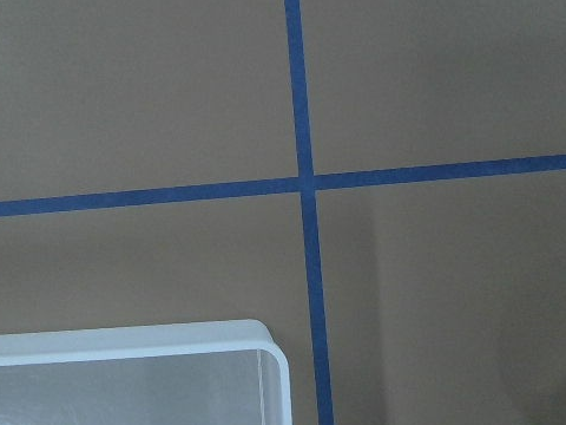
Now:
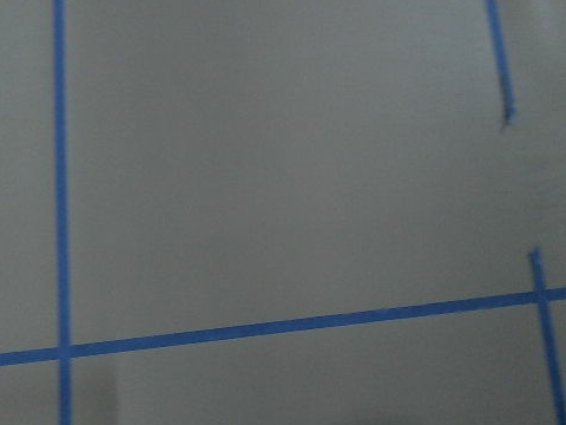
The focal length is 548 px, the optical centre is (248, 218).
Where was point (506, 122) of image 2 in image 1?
out of view
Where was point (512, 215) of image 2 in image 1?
out of view
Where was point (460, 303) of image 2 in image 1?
out of view
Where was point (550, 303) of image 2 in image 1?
out of view
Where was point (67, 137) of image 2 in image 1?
out of view
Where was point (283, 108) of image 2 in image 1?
out of view
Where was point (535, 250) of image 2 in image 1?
out of view
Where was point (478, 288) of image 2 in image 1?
out of view
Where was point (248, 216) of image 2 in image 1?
[475, 32]
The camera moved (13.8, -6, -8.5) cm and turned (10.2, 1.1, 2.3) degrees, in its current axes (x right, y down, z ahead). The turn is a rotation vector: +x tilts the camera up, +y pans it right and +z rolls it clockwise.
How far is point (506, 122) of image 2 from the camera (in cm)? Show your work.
Match in image 1: out of view, so can't triangulate
Estimated depth ≈ 47.5 cm
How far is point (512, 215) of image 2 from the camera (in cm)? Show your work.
Match in image 1: out of view, so can't triangulate
Estimated depth ≈ 46.2 cm
